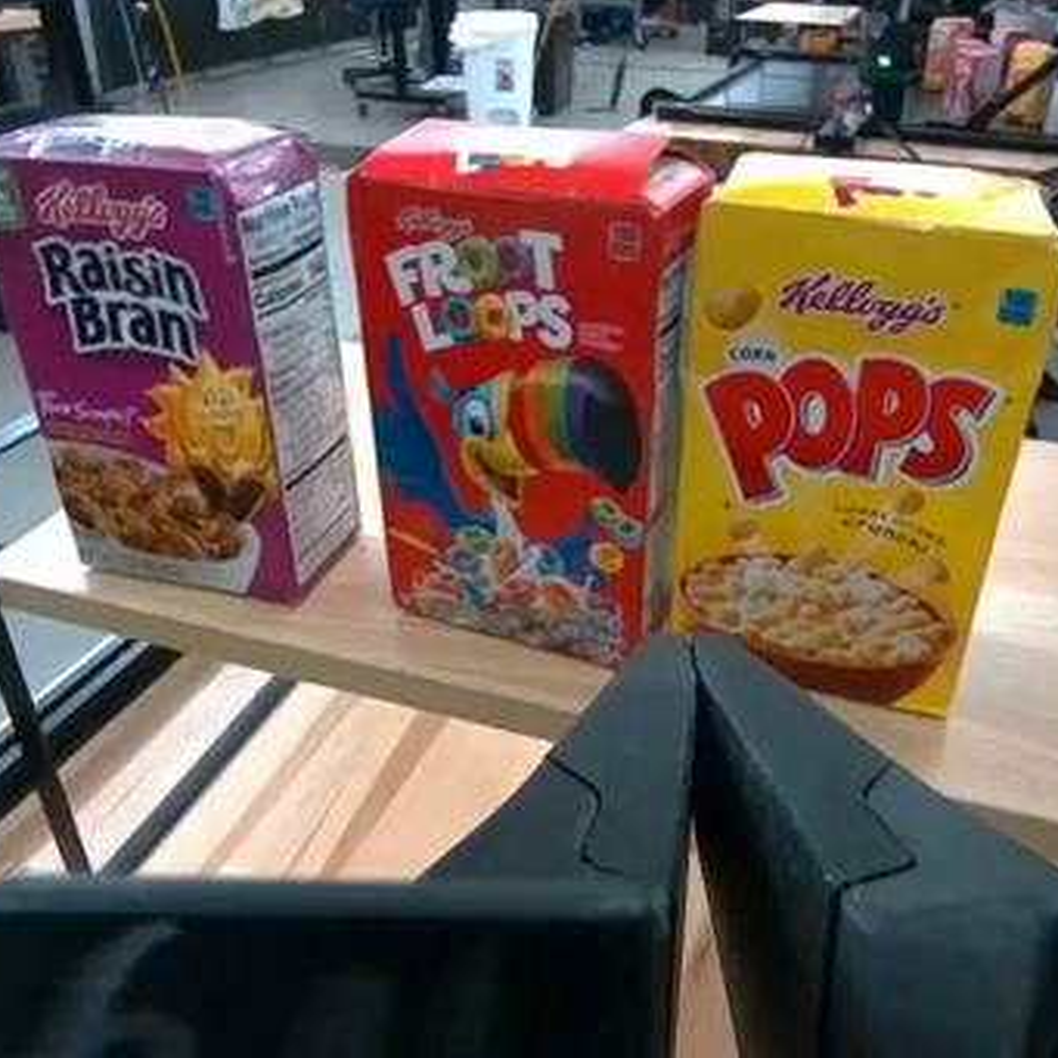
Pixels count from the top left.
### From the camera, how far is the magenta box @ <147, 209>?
About 0.232 meters

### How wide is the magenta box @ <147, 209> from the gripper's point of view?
About 0.081 meters

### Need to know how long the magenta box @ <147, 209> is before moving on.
About 0.121 meters

